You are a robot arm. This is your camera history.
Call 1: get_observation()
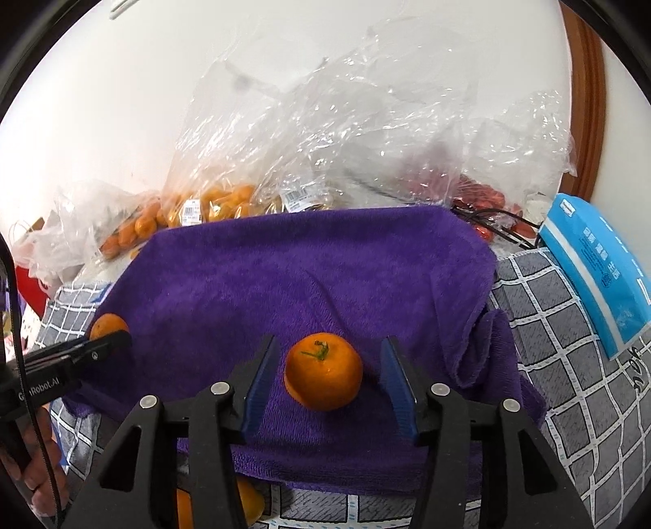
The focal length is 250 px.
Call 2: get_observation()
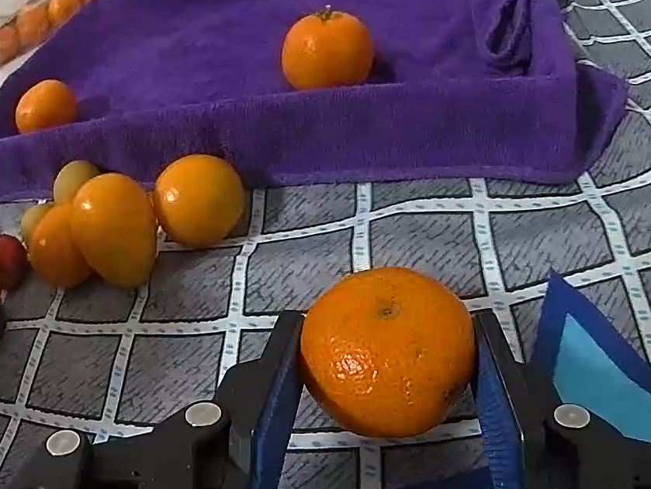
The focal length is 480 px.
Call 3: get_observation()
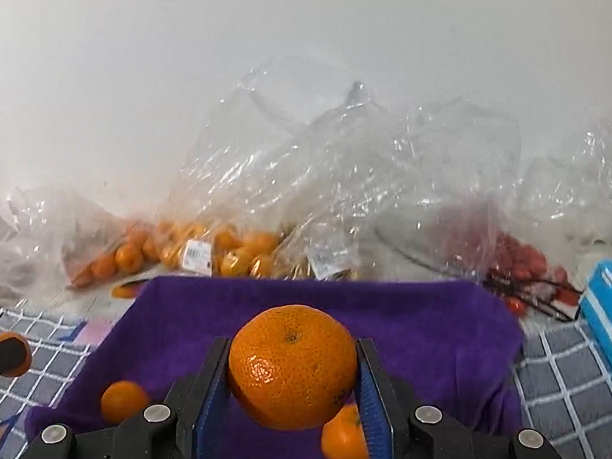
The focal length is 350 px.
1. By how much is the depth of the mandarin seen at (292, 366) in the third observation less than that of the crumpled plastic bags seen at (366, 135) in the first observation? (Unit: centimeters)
10.6 cm
